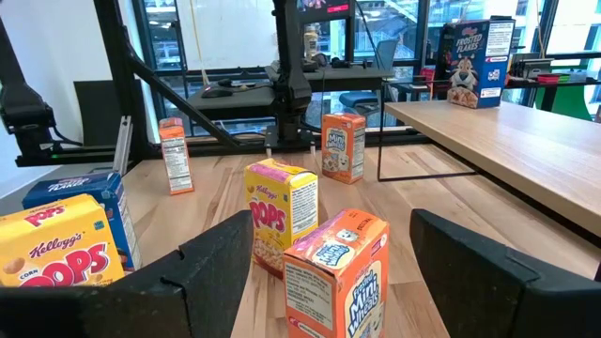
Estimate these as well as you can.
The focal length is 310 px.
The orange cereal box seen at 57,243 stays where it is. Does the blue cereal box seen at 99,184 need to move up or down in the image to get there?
down
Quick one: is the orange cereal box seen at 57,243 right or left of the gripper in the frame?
left
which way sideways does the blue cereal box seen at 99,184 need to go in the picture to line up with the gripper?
right
